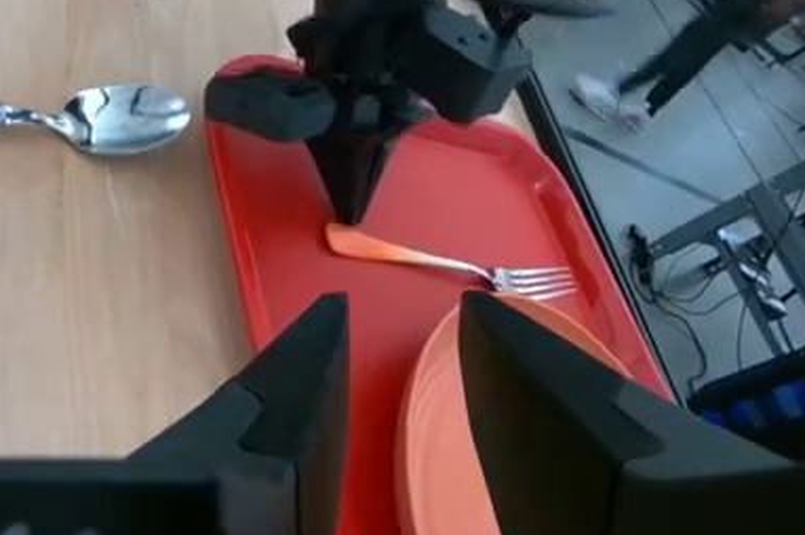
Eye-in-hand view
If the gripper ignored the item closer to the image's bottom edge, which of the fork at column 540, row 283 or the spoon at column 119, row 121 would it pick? the spoon
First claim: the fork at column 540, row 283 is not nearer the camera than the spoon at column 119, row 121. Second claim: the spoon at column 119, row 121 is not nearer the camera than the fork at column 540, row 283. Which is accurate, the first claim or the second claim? the first claim
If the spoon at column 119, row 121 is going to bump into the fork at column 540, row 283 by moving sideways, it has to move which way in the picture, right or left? right
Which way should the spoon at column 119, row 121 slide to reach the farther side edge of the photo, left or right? right
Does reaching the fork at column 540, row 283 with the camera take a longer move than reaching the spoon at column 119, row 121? yes
